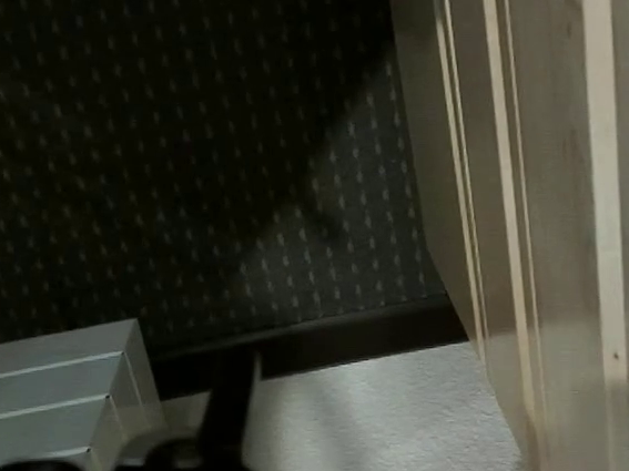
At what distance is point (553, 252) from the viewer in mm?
356

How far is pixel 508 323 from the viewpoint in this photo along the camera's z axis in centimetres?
50.2

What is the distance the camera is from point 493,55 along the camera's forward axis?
41.2 centimetres

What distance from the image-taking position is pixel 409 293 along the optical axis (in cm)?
100.6

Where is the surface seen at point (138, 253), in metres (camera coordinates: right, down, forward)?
(-0.213, 0.022, 0.993)

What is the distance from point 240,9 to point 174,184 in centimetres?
21.2

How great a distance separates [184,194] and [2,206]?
0.212 metres

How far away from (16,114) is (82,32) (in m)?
0.122

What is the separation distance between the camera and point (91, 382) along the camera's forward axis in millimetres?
712

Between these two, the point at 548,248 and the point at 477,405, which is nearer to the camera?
the point at 548,248

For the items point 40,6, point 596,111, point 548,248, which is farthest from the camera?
point 40,6

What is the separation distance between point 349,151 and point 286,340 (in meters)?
0.246

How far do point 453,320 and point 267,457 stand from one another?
0.311m

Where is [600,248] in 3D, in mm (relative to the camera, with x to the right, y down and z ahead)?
(103, 5, 289)

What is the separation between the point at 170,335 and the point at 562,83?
801mm

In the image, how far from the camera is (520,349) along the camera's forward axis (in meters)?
0.472

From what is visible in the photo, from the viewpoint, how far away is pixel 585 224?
301 mm

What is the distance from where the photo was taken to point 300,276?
39.28 inches

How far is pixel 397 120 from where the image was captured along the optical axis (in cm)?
92.5

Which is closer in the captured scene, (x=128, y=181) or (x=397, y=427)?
(x=397, y=427)

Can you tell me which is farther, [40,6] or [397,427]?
[40,6]

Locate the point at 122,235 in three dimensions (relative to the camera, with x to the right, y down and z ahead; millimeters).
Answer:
(-229, 1, 985)

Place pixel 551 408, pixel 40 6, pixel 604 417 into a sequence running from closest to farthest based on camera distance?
pixel 604 417, pixel 551 408, pixel 40 6
